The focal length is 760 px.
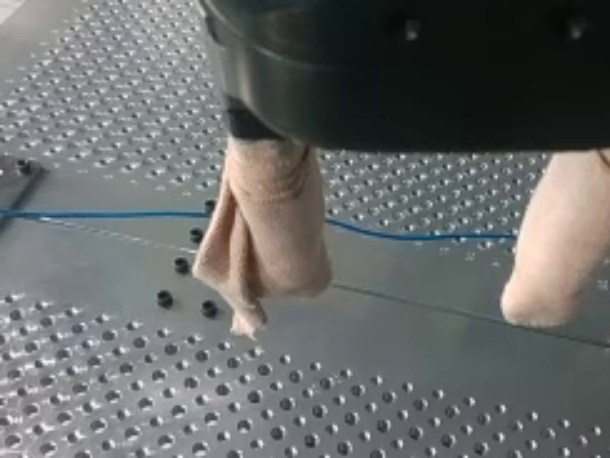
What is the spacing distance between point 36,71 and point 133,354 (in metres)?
0.312

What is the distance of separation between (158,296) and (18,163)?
0.167 m

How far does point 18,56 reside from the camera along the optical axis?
693 millimetres

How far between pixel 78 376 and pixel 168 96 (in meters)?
0.281

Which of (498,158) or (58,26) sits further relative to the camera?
(58,26)

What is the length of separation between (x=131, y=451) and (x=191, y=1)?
19.07 inches

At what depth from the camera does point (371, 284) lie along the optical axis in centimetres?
53.4

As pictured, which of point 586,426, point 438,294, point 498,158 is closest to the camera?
point 586,426

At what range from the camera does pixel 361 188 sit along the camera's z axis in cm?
60.2

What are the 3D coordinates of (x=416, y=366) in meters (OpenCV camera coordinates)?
(0.072, 0.089, 0.488)

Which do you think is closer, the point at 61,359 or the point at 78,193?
the point at 61,359

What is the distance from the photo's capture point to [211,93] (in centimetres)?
67.6

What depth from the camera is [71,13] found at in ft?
2.441

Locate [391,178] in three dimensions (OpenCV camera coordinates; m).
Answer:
(0.070, -0.041, 0.612)

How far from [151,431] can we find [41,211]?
0.655 ft

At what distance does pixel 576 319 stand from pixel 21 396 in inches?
14.20

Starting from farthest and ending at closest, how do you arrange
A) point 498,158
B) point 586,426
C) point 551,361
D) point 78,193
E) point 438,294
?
point 498,158 > point 78,193 > point 438,294 > point 551,361 > point 586,426

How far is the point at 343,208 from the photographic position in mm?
585

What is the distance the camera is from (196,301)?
0.517 metres

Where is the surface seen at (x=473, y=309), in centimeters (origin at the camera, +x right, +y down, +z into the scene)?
(11.8, 5.6, 52.3)

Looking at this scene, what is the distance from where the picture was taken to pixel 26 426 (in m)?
0.450

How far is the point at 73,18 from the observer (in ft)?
2.421

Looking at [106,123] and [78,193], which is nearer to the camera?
[78,193]
